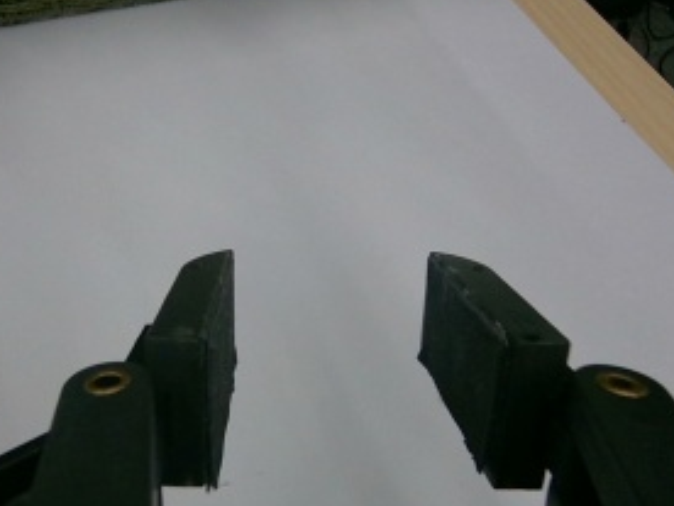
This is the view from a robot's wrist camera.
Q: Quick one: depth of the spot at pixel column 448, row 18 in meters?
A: 0.469 metres
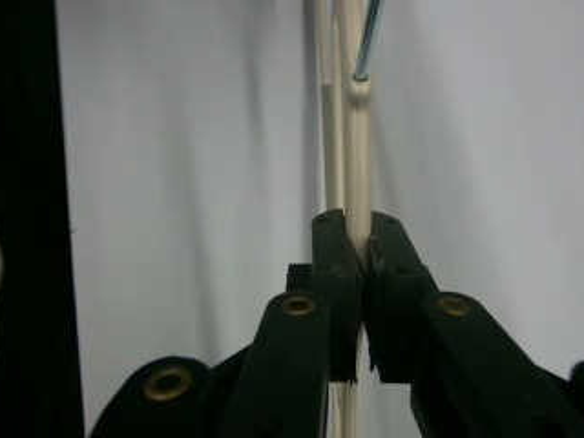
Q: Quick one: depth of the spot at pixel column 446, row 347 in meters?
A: 0.063 metres
